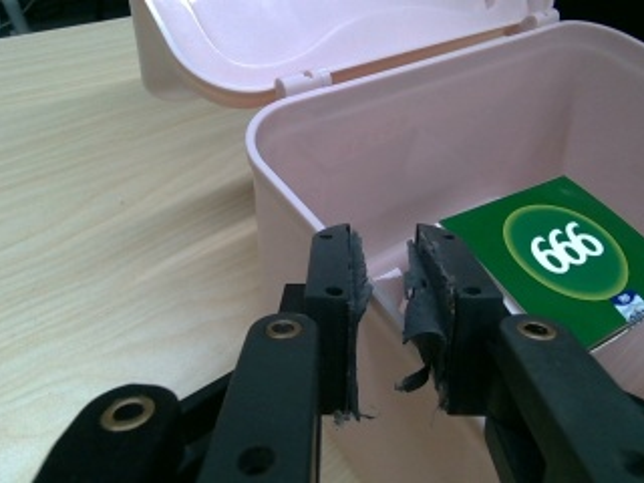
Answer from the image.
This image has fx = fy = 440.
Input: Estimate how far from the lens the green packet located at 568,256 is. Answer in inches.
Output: About 7.0 inches
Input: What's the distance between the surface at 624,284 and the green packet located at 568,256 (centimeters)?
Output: About 2.4 centimeters
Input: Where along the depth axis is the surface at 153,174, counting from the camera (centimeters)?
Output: About 30.4 centimeters
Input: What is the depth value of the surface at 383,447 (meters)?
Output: About 0.148 meters
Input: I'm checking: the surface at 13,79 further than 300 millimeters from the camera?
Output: Yes
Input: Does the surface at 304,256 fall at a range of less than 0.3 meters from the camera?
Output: Yes
